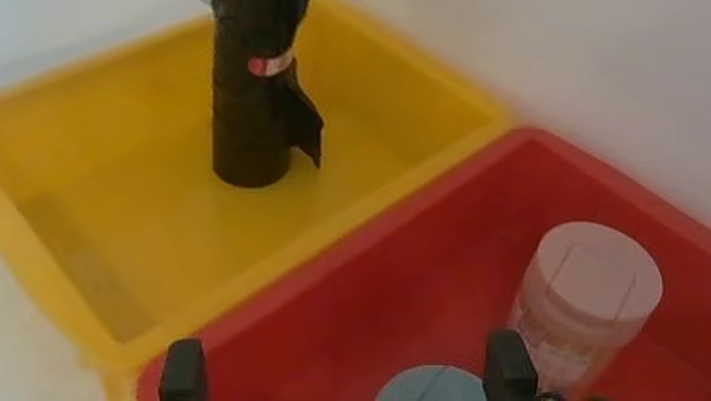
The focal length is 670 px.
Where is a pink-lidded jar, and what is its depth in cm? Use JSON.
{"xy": [589, 296], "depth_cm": 25.3}
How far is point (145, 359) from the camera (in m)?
0.24
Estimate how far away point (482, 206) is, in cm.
33.9
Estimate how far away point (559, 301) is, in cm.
25.4
